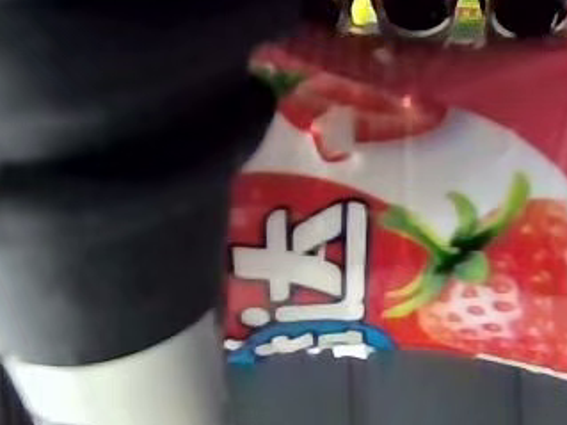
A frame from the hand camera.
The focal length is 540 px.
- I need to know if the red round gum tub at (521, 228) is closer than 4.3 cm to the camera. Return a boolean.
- False
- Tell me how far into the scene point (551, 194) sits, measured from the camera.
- 8.1 cm.
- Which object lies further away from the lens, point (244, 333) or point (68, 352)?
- Point (244, 333).
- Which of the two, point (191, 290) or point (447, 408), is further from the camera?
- Point (447, 408).
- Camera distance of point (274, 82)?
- 8.5 cm.
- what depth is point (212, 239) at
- 6.6 cm.
